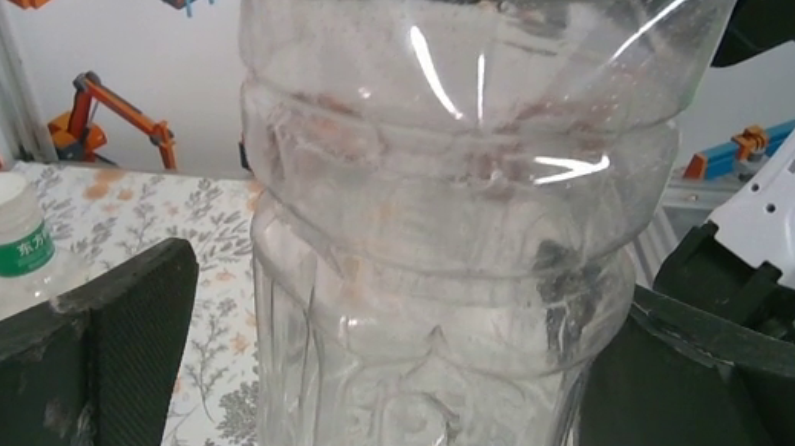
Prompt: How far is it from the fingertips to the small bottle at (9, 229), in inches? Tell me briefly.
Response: Something like 12.2 in.

